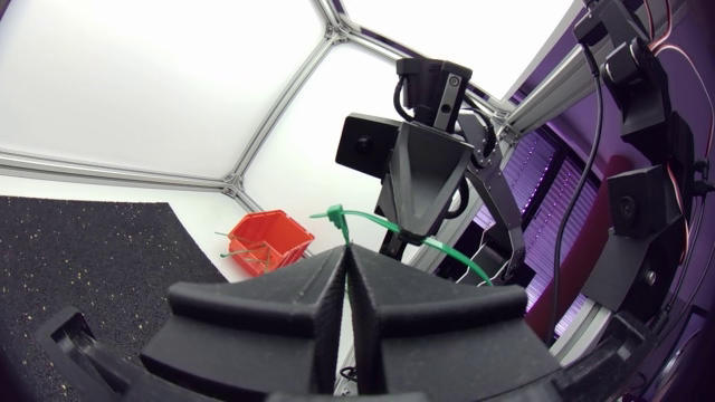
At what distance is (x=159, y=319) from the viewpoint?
27.2 cm

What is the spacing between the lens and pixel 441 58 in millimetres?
673

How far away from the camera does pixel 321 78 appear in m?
0.891

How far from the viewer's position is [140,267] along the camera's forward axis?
32.6 centimetres

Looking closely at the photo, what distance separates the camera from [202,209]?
2.249ft

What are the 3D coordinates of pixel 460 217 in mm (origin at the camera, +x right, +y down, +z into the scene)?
(343, 106, 706)

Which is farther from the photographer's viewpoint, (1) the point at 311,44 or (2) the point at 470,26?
(1) the point at 311,44

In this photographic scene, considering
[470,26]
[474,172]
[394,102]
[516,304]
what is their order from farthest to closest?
1. [470,26]
2. [474,172]
3. [394,102]
4. [516,304]

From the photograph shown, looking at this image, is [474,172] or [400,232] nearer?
[400,232]

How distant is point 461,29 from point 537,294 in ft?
9.244

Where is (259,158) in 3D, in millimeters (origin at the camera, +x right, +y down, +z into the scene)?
(-334, -92, 930)

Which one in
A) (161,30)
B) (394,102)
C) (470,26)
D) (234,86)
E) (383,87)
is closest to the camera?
(394,102)

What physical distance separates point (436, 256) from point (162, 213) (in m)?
0.771

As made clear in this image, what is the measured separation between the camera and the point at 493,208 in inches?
13.17

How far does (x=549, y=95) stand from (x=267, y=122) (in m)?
0.892

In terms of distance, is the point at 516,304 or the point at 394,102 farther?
the point at 394,102

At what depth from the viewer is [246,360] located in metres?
0.030

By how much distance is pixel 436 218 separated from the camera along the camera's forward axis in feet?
0.357

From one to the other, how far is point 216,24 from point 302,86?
1.460 ft

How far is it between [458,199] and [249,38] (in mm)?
784

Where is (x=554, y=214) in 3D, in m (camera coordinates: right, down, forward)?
(2.221, 0.353, 2.025)

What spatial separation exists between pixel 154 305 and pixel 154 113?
1.540ft

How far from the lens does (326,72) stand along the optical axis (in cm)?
88.9
